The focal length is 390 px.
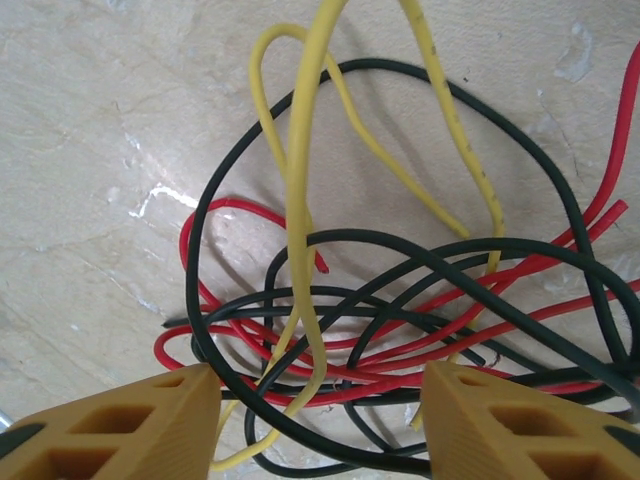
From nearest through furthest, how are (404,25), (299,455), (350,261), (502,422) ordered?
(502,422) → (404,25) → (350,261) → (299,455)

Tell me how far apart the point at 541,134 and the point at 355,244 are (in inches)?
2.64

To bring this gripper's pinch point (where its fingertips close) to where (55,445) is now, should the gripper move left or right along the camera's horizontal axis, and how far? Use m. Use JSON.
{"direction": "left", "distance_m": 0.041}

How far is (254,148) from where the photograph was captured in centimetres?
13.4

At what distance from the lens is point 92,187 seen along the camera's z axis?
148mm

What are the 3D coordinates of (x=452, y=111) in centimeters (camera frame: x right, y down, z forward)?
(4.2, -3.9, 12.1)

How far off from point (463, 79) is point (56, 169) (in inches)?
5.83

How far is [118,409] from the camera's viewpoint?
73 millimetres

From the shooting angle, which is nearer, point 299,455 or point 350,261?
point 350,261

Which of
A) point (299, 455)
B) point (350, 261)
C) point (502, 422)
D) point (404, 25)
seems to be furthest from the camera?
point (299, 455)

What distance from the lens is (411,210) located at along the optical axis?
13.1 cm

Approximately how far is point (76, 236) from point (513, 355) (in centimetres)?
16.9

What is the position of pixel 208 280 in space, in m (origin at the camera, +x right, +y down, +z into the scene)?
(-0.041, 0.016, 0.149)

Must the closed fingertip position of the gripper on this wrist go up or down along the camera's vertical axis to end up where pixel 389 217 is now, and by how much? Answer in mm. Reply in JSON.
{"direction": "up", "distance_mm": 41}

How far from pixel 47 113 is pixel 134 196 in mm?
43

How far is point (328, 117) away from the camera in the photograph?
5.04 inches

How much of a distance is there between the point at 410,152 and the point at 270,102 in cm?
4.9

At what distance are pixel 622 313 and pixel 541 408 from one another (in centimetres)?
8.4

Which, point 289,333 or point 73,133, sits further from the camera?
point 73,133

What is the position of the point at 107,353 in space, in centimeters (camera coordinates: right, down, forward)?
(-8.9, 4.9, 16.5)

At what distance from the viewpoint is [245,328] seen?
0.460 feet

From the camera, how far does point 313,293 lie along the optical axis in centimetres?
13.9

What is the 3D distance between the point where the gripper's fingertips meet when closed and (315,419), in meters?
0.07

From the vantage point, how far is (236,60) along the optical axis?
12.8 cm

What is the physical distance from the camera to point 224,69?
0.425 ft

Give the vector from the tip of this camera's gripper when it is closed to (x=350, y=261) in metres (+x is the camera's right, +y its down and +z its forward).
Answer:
(0.011, -0.026, 0.045)
